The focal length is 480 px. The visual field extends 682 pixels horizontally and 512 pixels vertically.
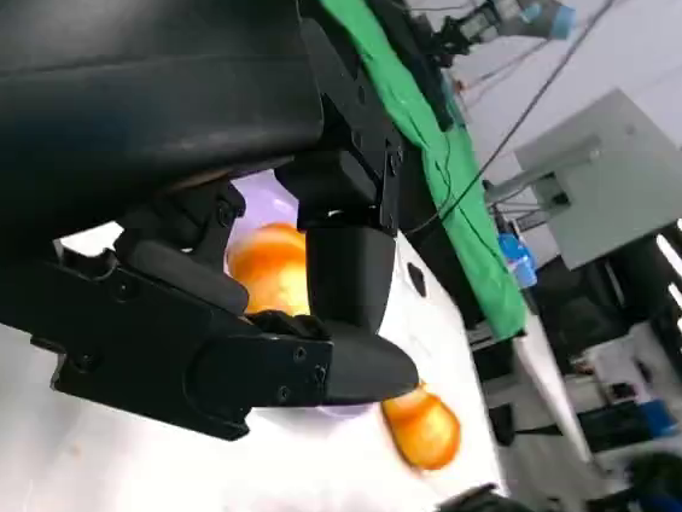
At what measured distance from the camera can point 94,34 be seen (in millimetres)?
60

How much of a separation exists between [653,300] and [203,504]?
1800 millimetres

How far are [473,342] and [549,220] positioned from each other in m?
0.456

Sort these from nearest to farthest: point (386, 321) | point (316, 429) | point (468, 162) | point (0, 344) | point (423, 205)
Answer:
1. point (0, 344)
2. point (316, 429)
3. point (386, 321)
4. point (423, 205)
5. point (468, 162)

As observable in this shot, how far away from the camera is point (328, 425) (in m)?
0.343

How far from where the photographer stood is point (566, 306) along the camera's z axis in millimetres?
1746

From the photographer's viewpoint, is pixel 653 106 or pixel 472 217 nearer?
pixel 472 217

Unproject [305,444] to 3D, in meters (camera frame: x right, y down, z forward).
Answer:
(-0.023, 0.126, 0.311)

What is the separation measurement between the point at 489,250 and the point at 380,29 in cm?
40.8

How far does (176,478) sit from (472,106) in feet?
5.750

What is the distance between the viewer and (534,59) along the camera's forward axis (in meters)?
1.649

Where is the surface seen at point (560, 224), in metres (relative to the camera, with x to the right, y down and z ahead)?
(0.527, -0.077, 1.152)

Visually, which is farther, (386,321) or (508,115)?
(508,115)

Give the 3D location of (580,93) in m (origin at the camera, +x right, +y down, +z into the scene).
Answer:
(0.849, -0.580, 1.710)

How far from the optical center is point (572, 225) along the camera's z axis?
3.706 ft

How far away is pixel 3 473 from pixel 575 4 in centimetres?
186.6

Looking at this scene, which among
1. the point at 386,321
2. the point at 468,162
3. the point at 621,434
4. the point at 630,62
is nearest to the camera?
the point at 386,321

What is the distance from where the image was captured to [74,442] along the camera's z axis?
0.600 feet

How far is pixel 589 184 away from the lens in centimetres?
115.6

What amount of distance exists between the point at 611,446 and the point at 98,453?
3.940 meters

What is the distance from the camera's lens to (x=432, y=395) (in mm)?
442

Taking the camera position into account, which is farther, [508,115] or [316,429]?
[508,115]

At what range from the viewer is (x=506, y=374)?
44.14 inches
